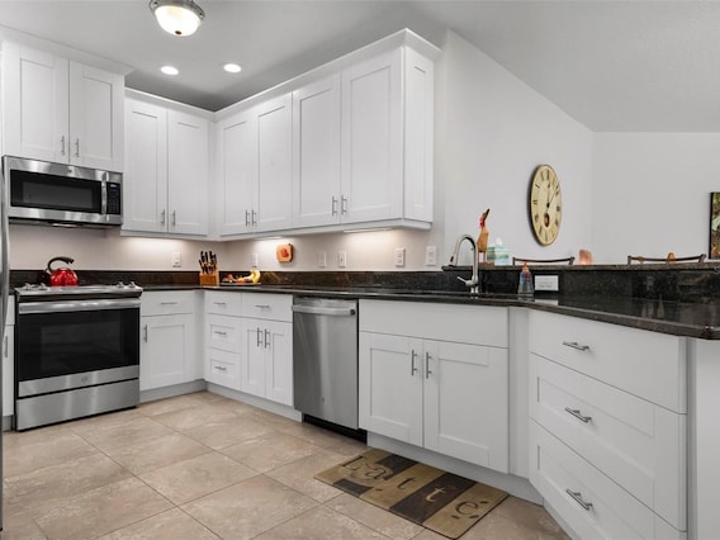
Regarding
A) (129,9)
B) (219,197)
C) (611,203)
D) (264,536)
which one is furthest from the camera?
(611,203)

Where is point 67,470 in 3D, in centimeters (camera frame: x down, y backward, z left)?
(104, -231, 151)

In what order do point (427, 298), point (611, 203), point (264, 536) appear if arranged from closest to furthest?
1. point (264, 536)
2. point (427, 298)
3. point (611, 203)

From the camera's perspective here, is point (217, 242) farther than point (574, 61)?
Yes

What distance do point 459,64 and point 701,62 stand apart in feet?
6.54

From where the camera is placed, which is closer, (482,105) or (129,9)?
(129,9)

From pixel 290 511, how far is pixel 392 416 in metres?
0.76

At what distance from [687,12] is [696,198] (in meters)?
3.06

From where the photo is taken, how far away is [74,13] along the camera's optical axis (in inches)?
113

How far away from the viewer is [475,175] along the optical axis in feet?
11.0

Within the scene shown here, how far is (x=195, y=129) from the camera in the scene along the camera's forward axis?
165 inches

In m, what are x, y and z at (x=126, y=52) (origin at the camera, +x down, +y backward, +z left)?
(-1.65, -3.41, 1.78)

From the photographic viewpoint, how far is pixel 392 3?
2.78 meters

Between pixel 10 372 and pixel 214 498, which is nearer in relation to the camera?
pixel 214 498

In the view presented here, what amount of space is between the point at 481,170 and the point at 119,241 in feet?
10.3

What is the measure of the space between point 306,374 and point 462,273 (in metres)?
1.21

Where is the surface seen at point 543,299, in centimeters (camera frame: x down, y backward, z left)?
(14, -210, -85)

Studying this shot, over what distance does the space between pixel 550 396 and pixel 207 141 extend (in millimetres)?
3734

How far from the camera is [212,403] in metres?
3.53

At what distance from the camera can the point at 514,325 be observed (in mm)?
2061

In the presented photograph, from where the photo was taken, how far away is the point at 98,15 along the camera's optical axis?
114 inches

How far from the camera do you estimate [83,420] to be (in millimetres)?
3131

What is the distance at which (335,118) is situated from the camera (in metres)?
3.20
